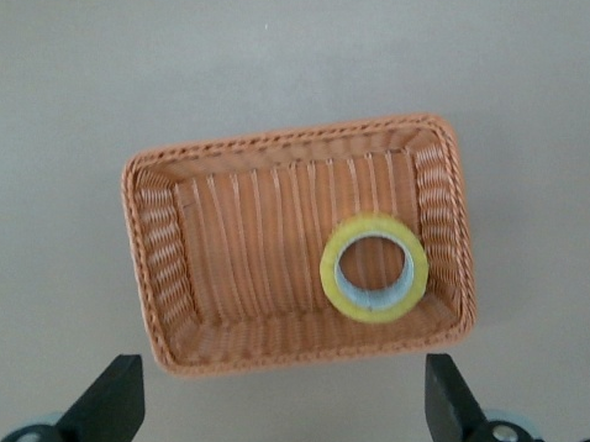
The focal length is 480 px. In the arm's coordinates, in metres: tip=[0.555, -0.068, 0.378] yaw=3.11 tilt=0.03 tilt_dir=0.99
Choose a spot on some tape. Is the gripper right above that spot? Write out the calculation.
Tape: at (373, 268)
Spot straight below the gripper: (313, 200)
Offset right in the picture: about 0.067 m
Offset up in the picture: about -0.080 m
Picture right, in the arm's axes = (cos(yaw), sin(yaw)) = (cos(3.11), sin(3.11)) = (-1.000, 0.032)
Picture up, in the arm's axes = (-sin(yaw), cos(yaw)) = (-0.032, -1.000)
Move = offset right * picture right + offset up * picture up = 0.067 * (-1.000, 0.032) + (-0.080) * (-0.032, -1.000) = (-0.064, 0.082) m
Target = tip + move = (0.555, -0.068) + (-0.064, 0.082) = (0.491, 0.014) m
Distance to move = sqrt((-0.064)^2 + 0.082^2) = 0.104 m
Lined up (within 0.02 m)? 0.104 >= 0.02, so no
